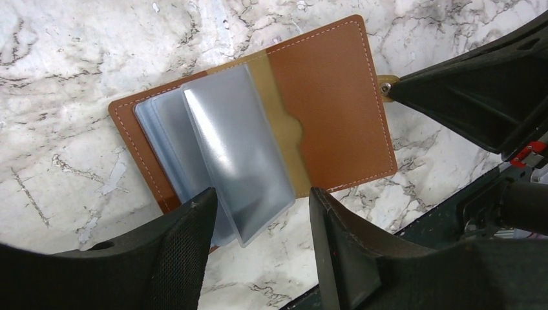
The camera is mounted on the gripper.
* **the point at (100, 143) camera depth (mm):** 146
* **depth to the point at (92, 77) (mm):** 141
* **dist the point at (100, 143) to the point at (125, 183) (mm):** 25
